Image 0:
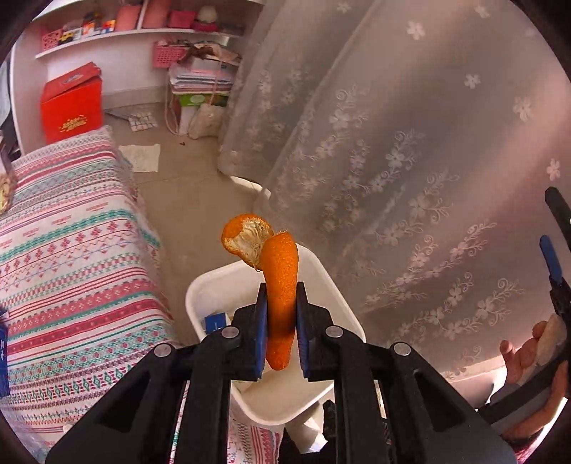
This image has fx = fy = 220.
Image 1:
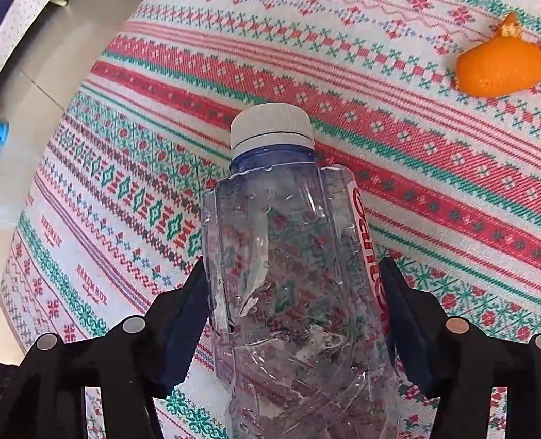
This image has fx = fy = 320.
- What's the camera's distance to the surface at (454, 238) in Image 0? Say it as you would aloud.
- Twenty-six centimetres.
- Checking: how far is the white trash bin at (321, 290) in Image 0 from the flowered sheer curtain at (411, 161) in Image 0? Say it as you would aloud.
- Twenty-nine centimetres.
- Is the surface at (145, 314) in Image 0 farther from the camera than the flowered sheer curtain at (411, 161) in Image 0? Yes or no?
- No.
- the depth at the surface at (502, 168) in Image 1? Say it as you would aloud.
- Twelve centimetres.
